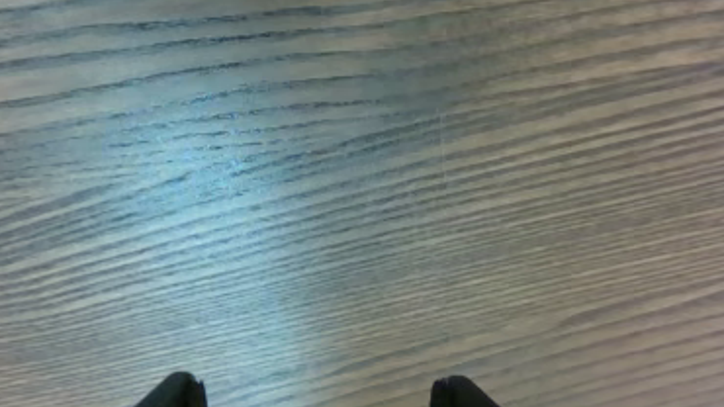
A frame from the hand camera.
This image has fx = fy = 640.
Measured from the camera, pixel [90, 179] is 15.6 centimetres away.
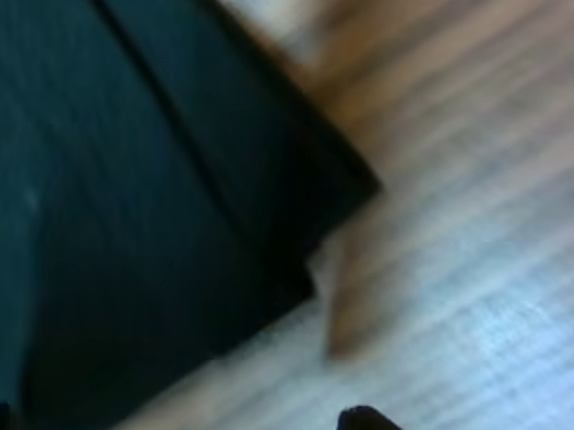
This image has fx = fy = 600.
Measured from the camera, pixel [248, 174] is 9.7 centimetres away.
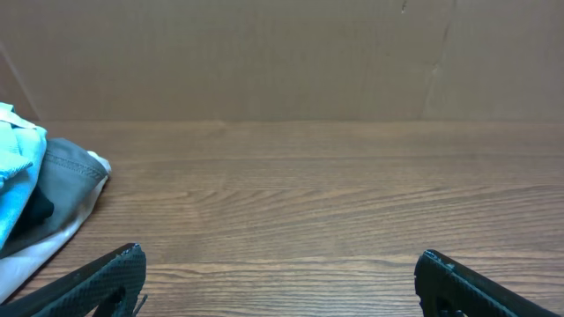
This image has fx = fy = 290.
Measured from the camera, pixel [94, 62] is 53.0 centimetres away.
